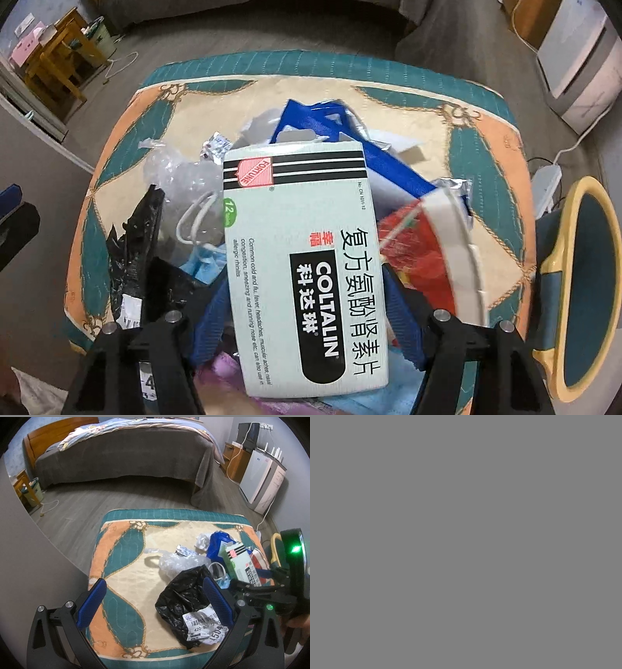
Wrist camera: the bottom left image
The camera's distance to the surface at (175, 507) is greater than its distance to the black bag near (184, 597) by 21.6 inches.
Relative to the camera, the surface at (161, 623) sits at a depth of 7.5 inches.
Comparing how far the surface at (202, 542) and the surface at (135, 625) are from the camera, the nearer is the surface at (135, 625).
Seen from the camera, the surface at (212, 472) lies at a depth of 22.2 inches.
